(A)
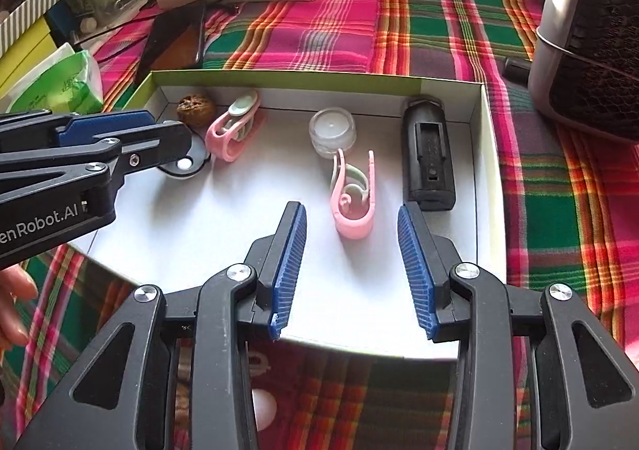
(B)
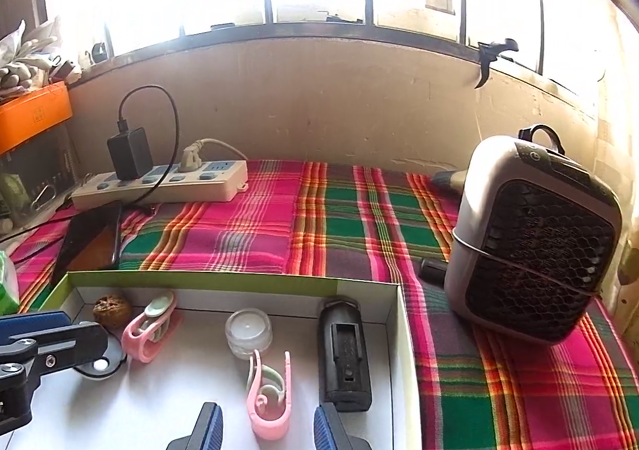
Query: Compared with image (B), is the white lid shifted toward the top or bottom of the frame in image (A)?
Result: top
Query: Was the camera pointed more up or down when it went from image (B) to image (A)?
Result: down
